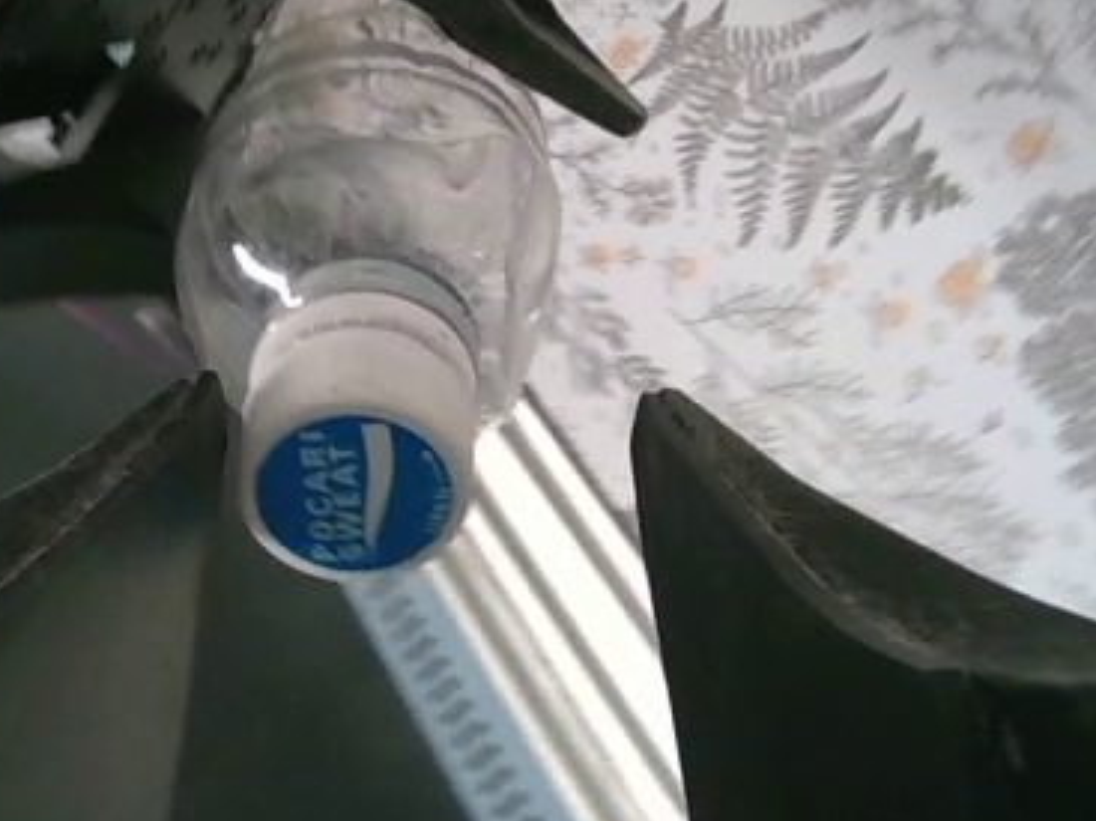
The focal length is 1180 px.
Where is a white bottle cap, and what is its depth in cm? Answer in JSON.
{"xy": [362, 380], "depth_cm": 14.0}
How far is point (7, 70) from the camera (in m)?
0.20
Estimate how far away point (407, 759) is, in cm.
53.0
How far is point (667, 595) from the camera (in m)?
0.12
